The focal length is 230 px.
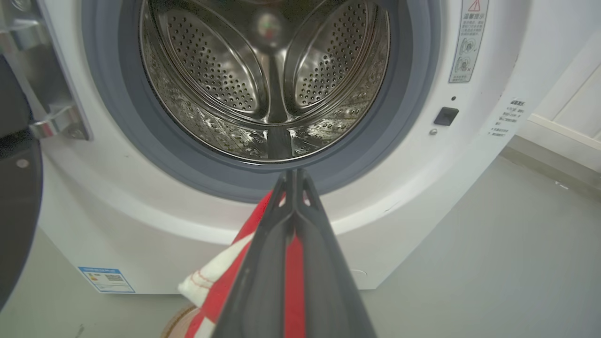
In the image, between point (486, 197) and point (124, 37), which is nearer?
point (124, 37)

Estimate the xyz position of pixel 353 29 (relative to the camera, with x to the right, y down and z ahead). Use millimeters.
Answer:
(132, -327, 565)

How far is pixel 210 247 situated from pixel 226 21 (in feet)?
1.547

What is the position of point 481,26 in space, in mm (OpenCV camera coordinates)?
(177, -131, 217)

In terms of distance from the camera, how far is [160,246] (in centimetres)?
36.1

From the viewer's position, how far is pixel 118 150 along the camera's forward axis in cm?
26.9

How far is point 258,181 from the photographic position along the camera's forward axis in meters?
0.351

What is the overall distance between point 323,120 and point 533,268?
83.9 centimetres

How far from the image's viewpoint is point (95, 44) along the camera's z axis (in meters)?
0.197

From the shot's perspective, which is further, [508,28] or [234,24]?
[234,24]

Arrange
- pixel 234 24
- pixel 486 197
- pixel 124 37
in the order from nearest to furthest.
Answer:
pixel 124 37 < pixel 234 24 < pixel 486 197

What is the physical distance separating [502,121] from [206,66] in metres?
0.603

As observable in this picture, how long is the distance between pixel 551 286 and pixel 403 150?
0.847 metres

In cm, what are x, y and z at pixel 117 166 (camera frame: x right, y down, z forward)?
(-22.5, 0.5, 28.3)

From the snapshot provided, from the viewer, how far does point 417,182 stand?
0.335 meters

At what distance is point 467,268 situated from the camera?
687 mm

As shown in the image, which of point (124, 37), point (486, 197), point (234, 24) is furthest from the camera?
point (486, 197)

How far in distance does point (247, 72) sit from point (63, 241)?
49.0cm

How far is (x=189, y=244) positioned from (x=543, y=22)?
0.501 meters

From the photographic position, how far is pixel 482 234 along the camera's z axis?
803 mm

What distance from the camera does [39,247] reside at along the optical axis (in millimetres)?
504

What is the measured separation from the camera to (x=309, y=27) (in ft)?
1.798

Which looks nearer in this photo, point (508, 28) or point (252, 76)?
point (508, 28)
